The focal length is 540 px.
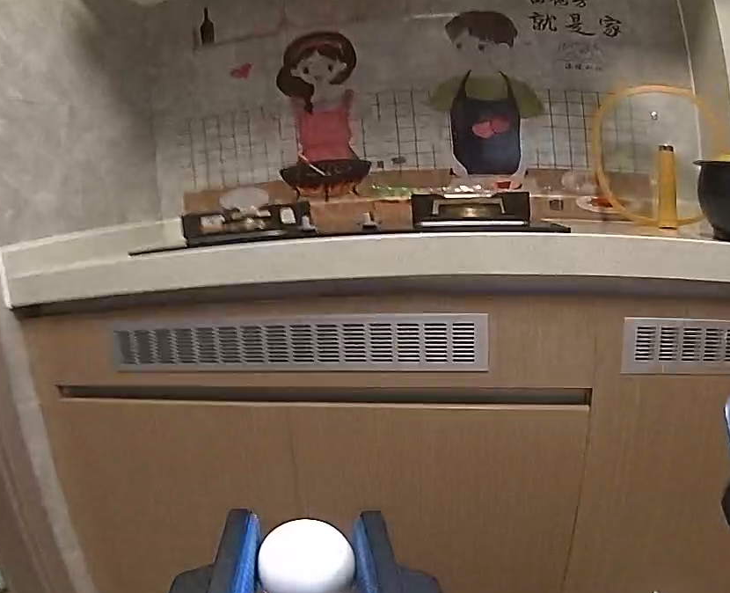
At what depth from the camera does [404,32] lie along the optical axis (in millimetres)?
1204

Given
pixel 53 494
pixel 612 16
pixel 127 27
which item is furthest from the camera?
pixel 127 27

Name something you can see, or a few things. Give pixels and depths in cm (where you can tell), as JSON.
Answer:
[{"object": "kitchen counter", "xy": [399, 268], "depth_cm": 69.9}, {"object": "glass lid", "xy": [650, 154]}, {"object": "gas hob", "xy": [355, 215]}]

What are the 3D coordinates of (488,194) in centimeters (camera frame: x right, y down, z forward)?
(23.6, -19.8, 101.0)

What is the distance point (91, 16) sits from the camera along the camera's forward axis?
1.045 metres

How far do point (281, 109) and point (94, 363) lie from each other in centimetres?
77.8

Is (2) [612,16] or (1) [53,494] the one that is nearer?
(1) [53,494]

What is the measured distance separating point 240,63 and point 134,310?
0.788 meters

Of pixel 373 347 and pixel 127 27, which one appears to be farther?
pixel 127 27

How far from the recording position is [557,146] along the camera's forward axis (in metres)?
1.193

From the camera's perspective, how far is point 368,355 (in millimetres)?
751

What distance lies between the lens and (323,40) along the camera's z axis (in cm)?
123.8

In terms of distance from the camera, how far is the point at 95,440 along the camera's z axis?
0.864 m

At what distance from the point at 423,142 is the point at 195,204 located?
1.978 ft

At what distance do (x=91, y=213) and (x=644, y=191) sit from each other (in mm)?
1262

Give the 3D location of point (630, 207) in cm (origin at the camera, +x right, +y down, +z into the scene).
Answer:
(62.6, -23.0, 116.8)

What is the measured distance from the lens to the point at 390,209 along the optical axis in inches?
36.32

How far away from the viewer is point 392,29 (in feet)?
3.959
